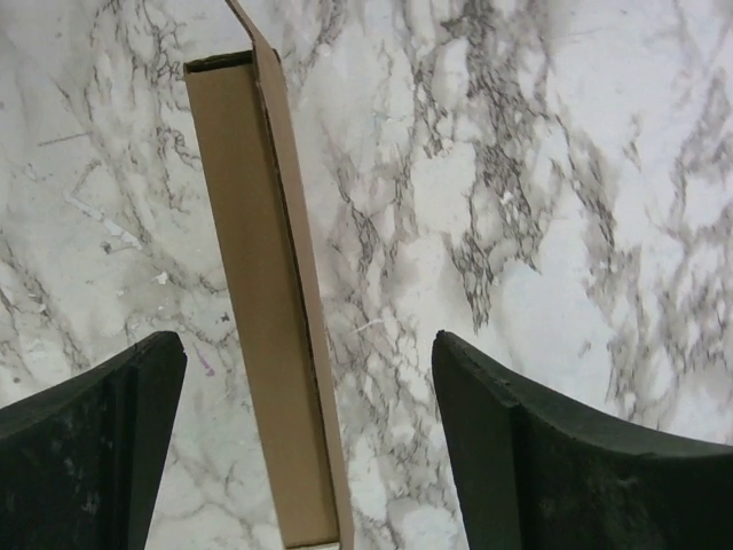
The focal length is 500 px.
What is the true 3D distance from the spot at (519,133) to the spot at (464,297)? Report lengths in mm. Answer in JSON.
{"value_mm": 109}
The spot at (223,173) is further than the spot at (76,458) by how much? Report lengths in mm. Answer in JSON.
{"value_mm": 85}
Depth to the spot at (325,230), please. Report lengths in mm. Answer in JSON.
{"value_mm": 310}
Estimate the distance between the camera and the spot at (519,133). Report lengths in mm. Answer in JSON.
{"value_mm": 315}
